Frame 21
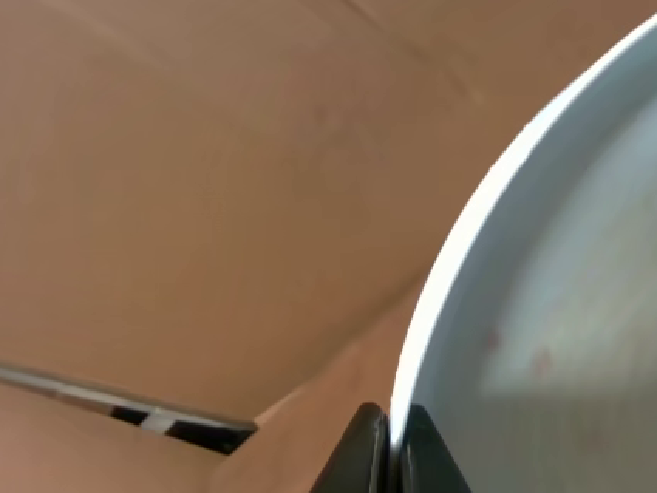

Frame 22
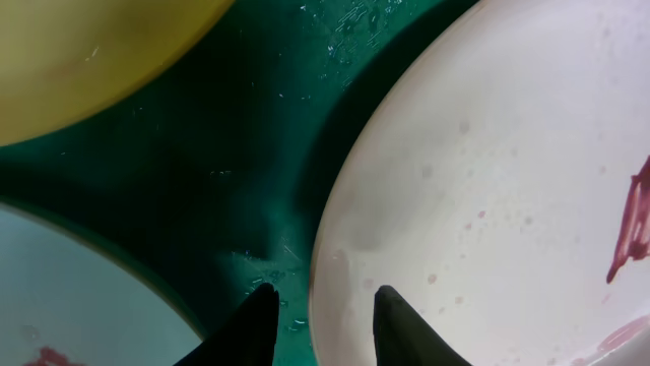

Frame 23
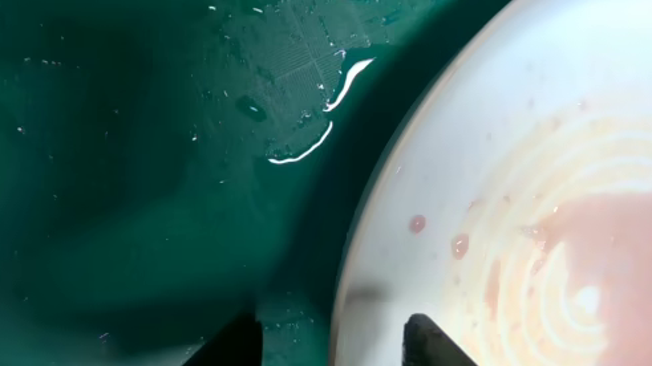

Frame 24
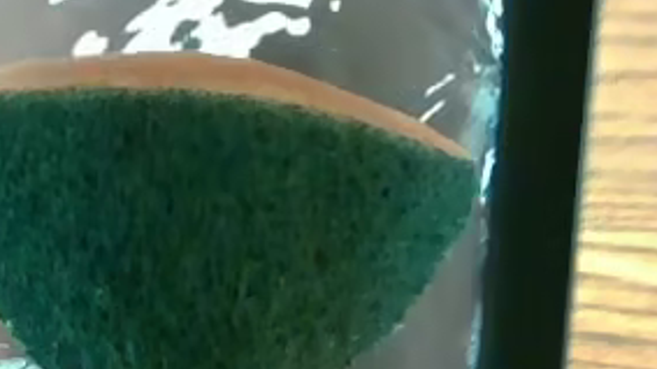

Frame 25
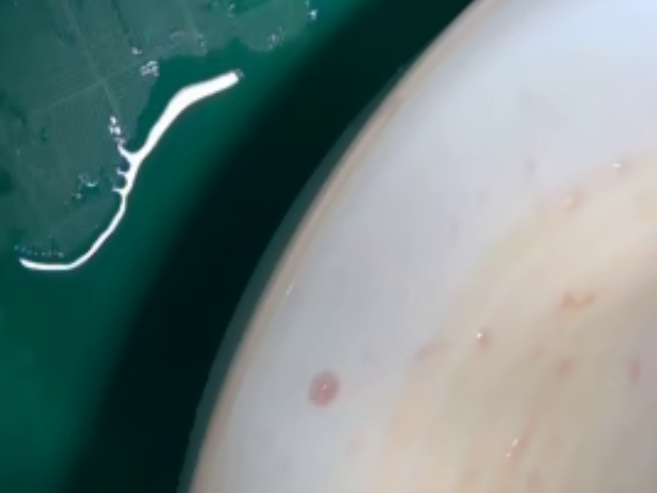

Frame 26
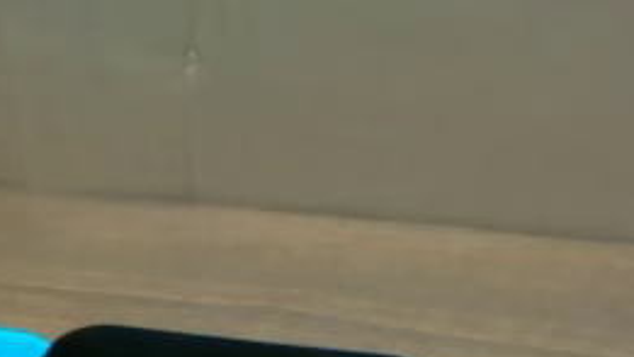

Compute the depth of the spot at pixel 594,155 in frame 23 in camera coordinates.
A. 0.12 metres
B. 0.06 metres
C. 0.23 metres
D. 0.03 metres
A. 0.12 metres
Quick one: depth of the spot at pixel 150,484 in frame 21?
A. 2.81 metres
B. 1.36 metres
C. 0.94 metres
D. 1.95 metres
C. 0.94 metres
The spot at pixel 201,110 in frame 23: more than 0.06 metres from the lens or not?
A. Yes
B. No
A. Yes
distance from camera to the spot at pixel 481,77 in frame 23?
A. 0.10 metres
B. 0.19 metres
A. 0.10 metres
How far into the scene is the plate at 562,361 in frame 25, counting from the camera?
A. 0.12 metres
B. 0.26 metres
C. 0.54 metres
A. 0.12 metres
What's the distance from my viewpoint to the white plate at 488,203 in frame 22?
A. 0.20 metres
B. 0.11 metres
B. 0.11 metres
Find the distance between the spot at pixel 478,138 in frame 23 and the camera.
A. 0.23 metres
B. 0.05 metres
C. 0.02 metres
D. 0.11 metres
D. 0.11 metres
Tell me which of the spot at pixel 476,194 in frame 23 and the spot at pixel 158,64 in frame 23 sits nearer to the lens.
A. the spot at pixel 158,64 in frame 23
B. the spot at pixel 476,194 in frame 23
A. the spot at pixel 158,64 in frame 23
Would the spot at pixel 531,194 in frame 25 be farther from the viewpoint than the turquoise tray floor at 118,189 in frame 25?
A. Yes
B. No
A. Yes
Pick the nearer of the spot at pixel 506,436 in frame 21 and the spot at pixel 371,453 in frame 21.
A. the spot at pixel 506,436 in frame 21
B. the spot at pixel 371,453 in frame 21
B. the spot at pixel 371,453 in frame 21
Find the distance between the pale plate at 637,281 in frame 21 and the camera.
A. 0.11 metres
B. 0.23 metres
A. 0.11 metres
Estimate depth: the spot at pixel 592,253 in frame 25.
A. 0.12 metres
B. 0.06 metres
A. 0.12 metres
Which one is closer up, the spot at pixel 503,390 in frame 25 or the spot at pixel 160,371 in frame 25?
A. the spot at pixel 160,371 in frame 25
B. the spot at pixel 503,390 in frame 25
A. the spot at pixel 160,371 in frame 25
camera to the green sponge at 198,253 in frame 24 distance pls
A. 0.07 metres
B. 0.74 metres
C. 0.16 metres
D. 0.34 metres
A. 0.07 metres
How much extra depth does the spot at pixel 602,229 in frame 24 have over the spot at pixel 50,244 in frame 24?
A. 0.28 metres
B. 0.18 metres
B. 0.18 metres
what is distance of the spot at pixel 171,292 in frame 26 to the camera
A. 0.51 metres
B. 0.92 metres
A. 0.51 metres
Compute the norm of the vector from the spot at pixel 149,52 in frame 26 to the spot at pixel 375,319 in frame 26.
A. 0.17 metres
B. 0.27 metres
B. 0.27 metres
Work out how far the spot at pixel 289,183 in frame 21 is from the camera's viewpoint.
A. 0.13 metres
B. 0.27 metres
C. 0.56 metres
C. 0.56 metres
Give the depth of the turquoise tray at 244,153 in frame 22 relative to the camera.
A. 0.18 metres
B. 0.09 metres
B. 0.09 metres
